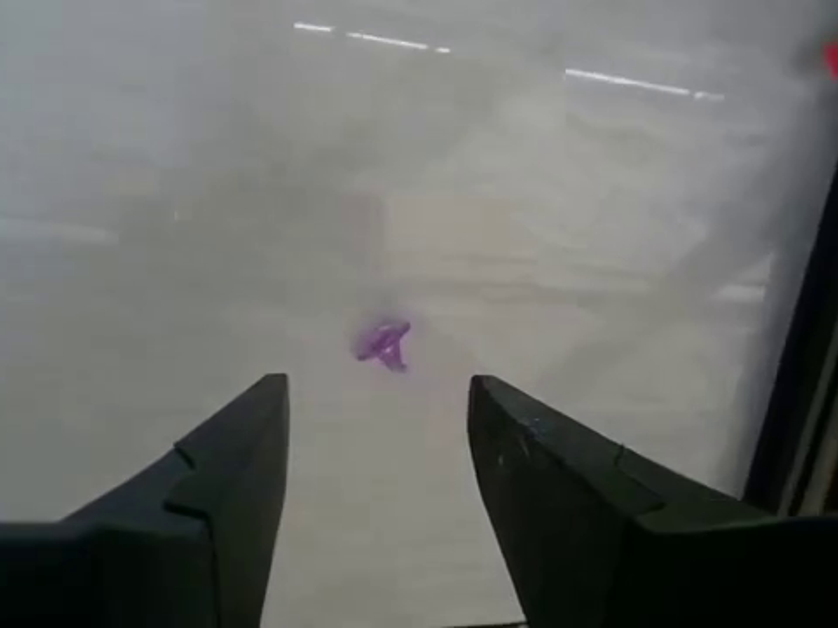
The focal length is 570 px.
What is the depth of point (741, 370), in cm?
25.4
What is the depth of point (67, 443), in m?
0.213
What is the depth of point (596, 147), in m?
0.215
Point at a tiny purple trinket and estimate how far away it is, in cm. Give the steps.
Location: (379, 342)
Endpoints: (357, 342), (400, 346)
Size in pixels = sqrt((400 - 357)^2 + (346 - 342)^2) = 43 px
Actual size ≈ 1.7 cm
Depth = focal length * actual size / size in pixels = 570 * 1.7 / 43 = 22.5 cm
